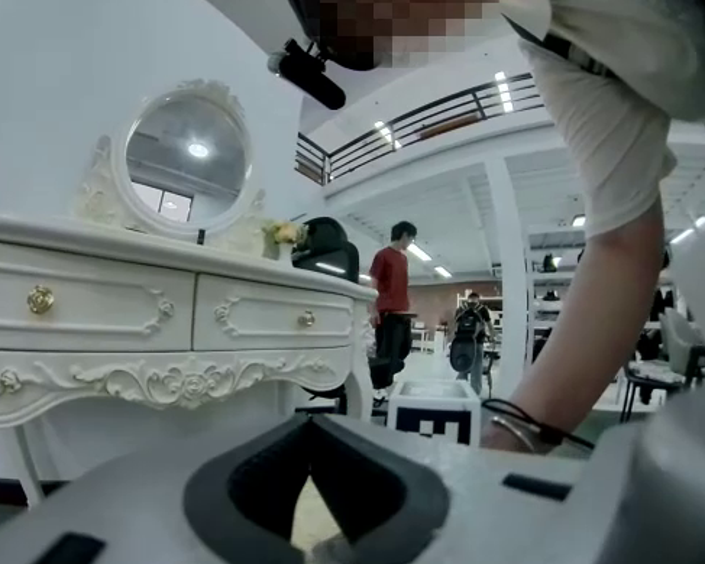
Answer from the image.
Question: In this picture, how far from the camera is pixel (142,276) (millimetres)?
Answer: Approx. 209 mm.

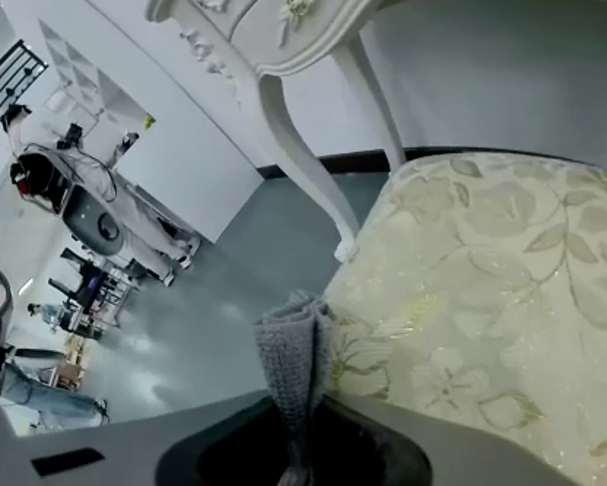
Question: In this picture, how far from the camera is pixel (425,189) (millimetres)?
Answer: Approx. 139 mm.

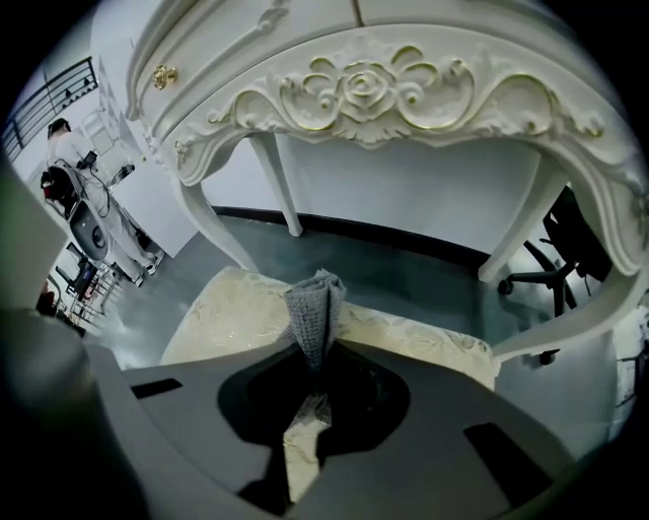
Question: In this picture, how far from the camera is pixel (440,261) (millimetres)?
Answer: Approx. 600 mm.

